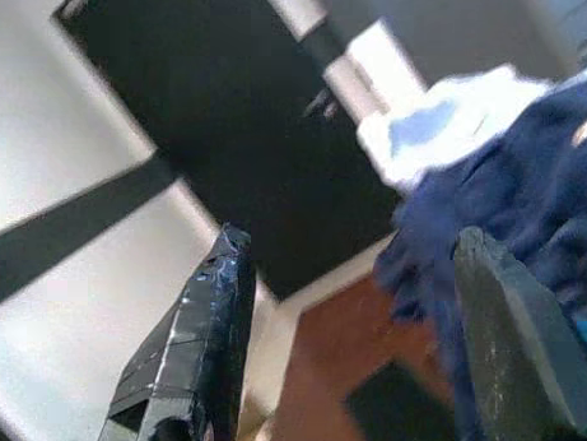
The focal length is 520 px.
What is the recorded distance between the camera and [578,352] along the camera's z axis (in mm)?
70

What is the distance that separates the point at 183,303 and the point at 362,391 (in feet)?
1.522

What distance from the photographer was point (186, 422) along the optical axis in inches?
2.55

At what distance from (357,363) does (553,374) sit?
1.678ft

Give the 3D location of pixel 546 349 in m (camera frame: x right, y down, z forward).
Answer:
(0.034, 0.017, 0.071)

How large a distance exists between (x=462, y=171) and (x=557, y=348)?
295 mm

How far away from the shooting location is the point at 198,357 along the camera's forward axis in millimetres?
71

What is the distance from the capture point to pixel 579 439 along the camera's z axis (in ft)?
0.204

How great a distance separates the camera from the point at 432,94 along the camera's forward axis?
1.596ft

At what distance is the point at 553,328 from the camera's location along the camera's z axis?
0.074m

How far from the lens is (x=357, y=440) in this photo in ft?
1.482

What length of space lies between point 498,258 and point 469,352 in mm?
20

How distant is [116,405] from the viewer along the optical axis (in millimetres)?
67

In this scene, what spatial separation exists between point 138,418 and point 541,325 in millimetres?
56

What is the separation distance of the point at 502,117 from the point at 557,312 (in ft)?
1.180

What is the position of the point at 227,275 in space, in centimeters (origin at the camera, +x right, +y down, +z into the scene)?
(-1.1, 0.9, 8.4)

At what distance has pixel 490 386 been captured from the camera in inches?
3.39

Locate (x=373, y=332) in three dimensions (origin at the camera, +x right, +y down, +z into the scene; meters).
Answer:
(0.092, 0.127, 0.601)
